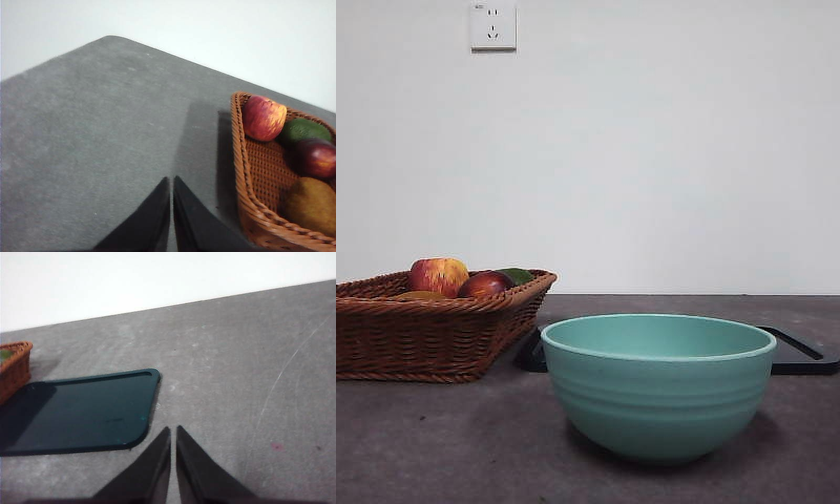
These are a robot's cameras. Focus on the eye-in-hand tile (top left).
[request] To get my fingers lined up with the basket at x=246, y=199, which way and how far do I move sideways?
[reply] Around 6.5 cm to the right.
[request] To get my fingers lined up with the brown-olive fruit at x=309, y=205, which way and how far do I move sideways?
[reply] Around 14.3 cm to the right.
[request] For the basket at x=246, y=199, give the up-or-down offset from the gripper's boresight in the wrist image.
[reply] Should be 6.4 cm down.
[request] Depth reading at the basket at x=246, y=199?
[reply] The camera is 21.2 cm from the basket at x=246, y=199.
[request] From the tips of the fingers, how far forward along the approach axis is the brown-olive fruit at x=309, y=205?
[reply] Estimated 10.1 cm.
